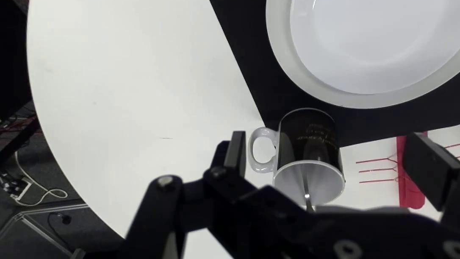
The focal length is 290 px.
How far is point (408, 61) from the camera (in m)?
0.341
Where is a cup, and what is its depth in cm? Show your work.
Pixel: (306, 176)
Edge pixels: (251, 167), (340, 152)
Apparent span = √((340 - 251)² + (167 - 152)²) = 90 px
Physical span ≈ 11.2 cm
Depth = focal length × physical span / apparent span = 290 × 11.2 / 90 = 36.1 cm
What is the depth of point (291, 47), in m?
0.333
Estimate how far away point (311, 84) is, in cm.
35.7
